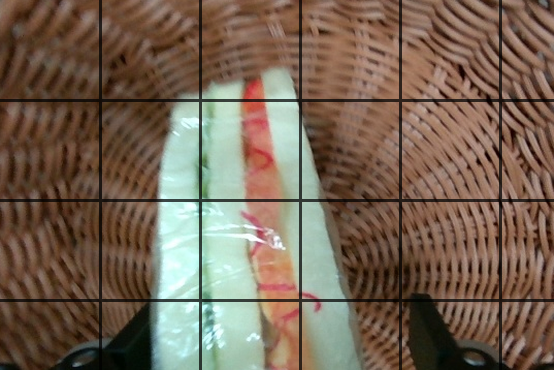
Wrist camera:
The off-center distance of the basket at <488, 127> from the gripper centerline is 3.2 inches to the right.
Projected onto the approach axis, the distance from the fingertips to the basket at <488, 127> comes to 0.8 inches.
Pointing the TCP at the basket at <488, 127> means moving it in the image up.
